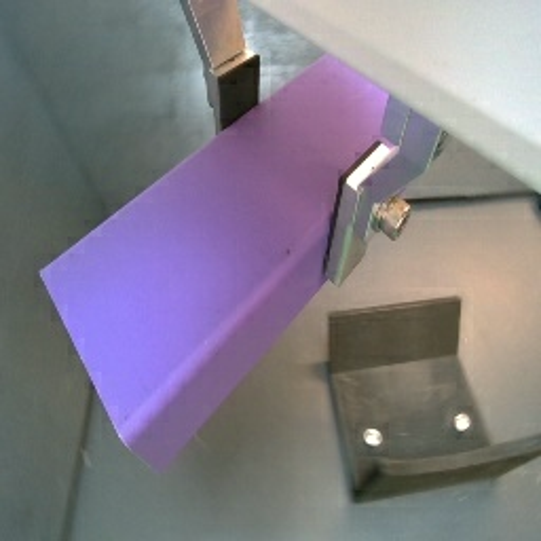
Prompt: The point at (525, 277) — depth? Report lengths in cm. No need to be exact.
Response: 35

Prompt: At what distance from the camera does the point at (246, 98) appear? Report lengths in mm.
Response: 160

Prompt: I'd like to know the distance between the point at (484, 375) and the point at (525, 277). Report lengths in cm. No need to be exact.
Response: 11

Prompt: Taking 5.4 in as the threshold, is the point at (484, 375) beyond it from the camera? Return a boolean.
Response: true

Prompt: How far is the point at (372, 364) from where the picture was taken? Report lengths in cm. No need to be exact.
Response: 29

